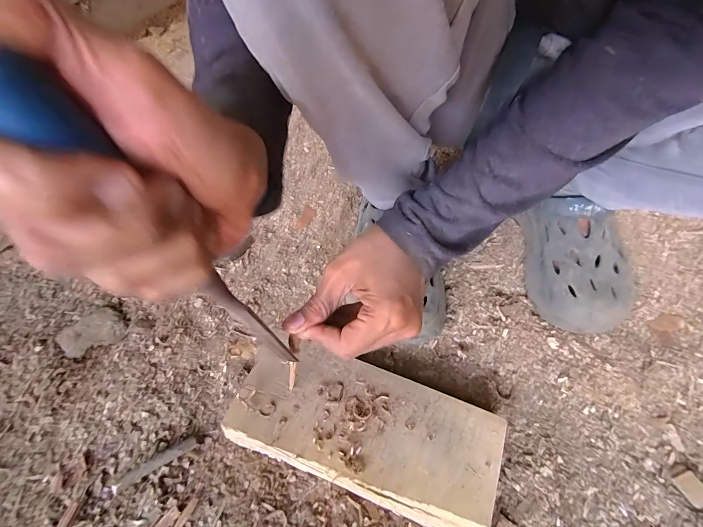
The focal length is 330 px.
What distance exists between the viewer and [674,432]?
1.103 ft

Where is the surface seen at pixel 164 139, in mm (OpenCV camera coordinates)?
(-68, -45, 124)

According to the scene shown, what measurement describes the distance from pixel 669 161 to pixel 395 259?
0.909ft

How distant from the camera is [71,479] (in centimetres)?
33.6

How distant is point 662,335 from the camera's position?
0.390m

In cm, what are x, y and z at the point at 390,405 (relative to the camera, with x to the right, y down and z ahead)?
(3.9, 14.1, 32.8)

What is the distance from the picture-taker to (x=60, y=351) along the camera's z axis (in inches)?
16.25

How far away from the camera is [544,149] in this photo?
235mm

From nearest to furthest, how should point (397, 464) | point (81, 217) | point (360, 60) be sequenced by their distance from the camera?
point (81, 217) < point (360, 60) < point (397, 464)

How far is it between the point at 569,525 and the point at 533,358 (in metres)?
0.153

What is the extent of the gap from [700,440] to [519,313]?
0.686ft

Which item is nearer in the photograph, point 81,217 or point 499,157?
point 81,217

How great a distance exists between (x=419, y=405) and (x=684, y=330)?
1.155 ft

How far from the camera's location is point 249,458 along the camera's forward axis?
1.113ft

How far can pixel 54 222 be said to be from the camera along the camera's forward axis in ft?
0.336

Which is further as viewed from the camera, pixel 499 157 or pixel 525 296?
pixel 525 296

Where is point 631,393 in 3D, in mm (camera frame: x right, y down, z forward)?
(304, 141, 352)

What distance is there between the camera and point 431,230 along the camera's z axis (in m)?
0.267

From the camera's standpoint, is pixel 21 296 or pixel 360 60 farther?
pixel 21 296

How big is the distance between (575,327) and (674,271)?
20.8 cm

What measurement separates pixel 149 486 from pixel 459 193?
39.2cm

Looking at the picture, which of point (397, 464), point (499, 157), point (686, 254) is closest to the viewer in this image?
point (499, 157)

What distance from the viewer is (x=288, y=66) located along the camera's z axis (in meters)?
0.180
